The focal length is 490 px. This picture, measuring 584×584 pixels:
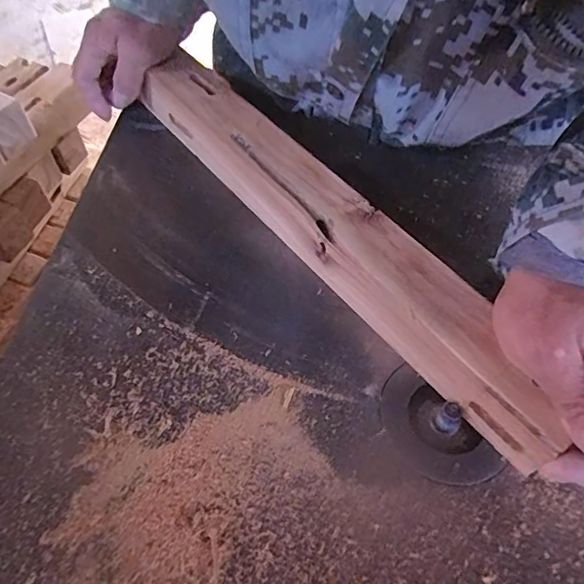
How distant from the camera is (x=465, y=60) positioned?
28.4 centimetres

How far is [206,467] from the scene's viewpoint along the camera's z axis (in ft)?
0.985

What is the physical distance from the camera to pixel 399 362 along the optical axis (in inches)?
13.70

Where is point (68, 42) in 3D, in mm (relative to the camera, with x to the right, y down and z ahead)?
(-951, -1058, 2155)

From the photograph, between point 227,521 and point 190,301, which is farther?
point 190,301

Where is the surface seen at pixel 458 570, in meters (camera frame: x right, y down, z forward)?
(0.095, 0.159, 0.269)

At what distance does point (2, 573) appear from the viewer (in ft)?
0.869

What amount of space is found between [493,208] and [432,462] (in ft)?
0.807

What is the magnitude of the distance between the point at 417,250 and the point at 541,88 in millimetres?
121

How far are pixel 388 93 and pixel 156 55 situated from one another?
0.814 ft

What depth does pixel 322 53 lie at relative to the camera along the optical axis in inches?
12.37

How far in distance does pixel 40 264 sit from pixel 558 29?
65.4cm

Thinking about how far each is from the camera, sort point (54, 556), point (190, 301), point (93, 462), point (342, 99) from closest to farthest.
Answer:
point (54, 556)
point (93, 462)
point (342, 99)
point (190, 301)

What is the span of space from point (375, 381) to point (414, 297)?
6.6 cm

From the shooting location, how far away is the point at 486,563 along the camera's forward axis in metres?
0.272

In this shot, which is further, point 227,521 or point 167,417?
point 167,417

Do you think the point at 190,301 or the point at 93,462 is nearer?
the point at 93,462

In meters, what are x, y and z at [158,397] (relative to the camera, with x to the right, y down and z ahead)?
(-0.090, 0.072, 0.329)

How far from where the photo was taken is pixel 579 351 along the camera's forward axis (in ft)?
0.832

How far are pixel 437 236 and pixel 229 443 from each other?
0.836ft

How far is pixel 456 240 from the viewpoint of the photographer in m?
0.427

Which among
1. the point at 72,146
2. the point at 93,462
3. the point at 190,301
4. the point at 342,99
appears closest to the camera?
the point at 93,462

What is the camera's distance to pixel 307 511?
0.941ft
